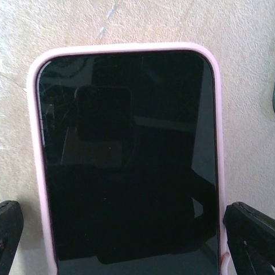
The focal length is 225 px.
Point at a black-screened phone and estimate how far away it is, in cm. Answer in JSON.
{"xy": [127, 172], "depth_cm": 9.5}
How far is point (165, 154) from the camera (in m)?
0.10
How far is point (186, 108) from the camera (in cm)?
9.5
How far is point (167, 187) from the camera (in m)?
0.10
